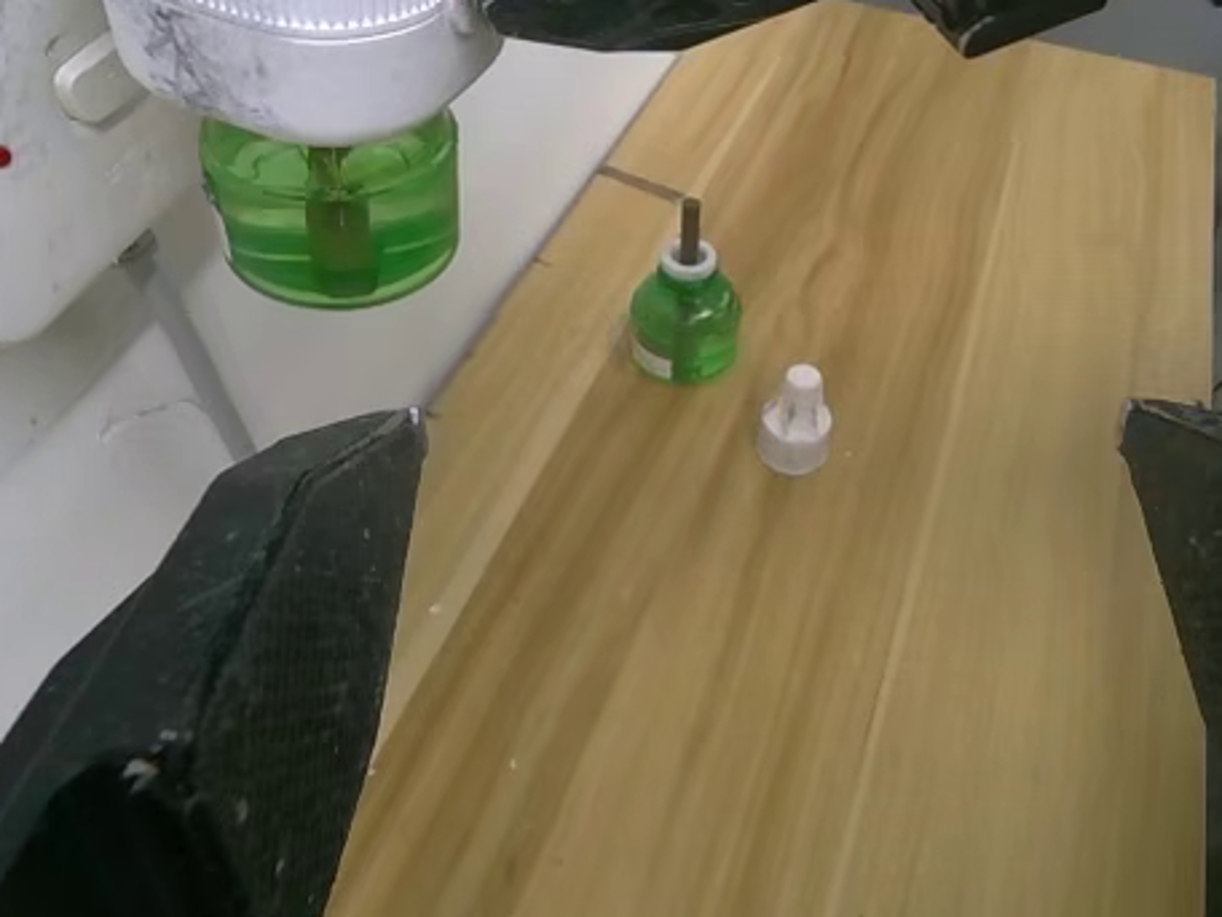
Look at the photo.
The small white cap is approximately 2.6cm in width.
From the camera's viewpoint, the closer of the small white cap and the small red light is the small red light.
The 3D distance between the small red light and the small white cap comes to 26.1cm.
